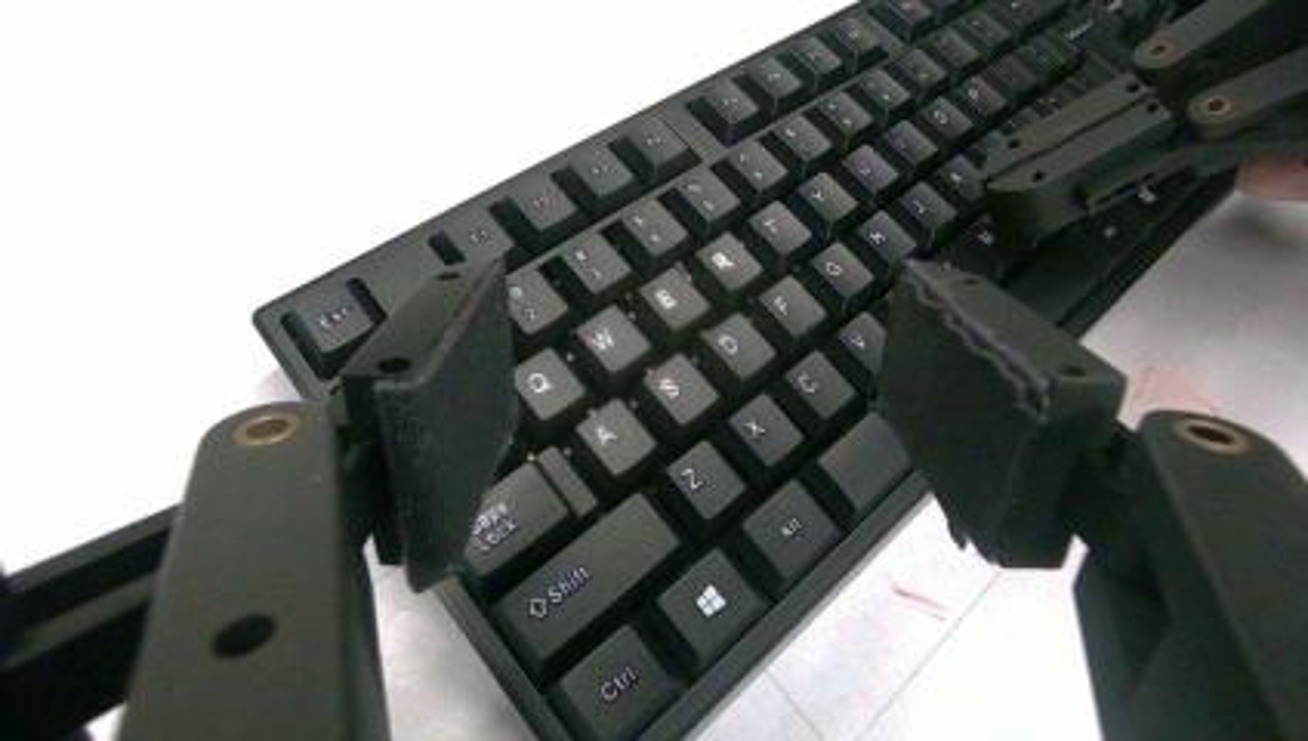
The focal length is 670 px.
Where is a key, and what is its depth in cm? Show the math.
Position in the image: (566, 603)
Edges: (513, 647), (665, 526)
Size in pixels = √((665 - 513)² + (647 - 526)²) = 194 px
True size ≈ 3.8 cm
Distance from the camera = focal length × true size / size in pixels = 670 × 3.8 / 194 = 13.1 cm
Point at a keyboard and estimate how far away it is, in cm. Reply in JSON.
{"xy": [704, 483], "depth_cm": 14.5}
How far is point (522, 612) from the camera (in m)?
0.128
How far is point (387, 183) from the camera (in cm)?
18.9
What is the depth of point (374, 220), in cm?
18.4
